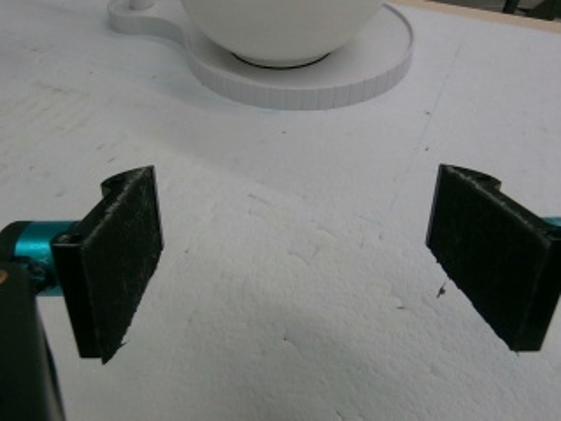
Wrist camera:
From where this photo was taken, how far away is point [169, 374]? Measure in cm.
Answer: 13.4 cm
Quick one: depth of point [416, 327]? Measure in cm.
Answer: 14.8 cm
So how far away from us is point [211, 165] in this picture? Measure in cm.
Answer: 20.7 cm
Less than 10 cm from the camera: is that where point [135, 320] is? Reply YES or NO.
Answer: NO
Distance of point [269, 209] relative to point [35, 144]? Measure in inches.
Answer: 5.7 in
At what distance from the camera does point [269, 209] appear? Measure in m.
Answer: 0.186 m
